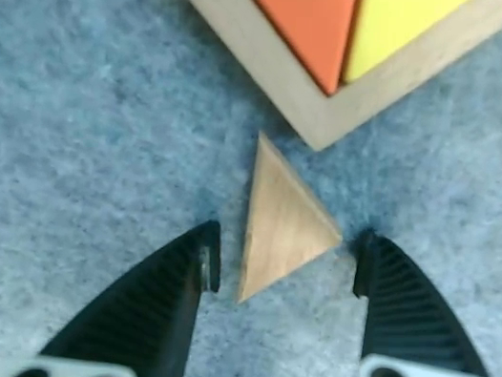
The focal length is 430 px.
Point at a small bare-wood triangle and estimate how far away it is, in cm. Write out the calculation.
Location: (283, 217)
Edge pixels: (247, 216), (337, 227)
Size in the image = √((337 − 247)² + (227 − 216)²) = 91 px
Actual size ≈ 2.3 cm
Depth = focal length × actual size / size in the image = 430 × 2.3 / 91 = 10.9 cm
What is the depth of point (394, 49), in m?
0.085
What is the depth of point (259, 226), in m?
0.109
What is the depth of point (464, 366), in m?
0.076
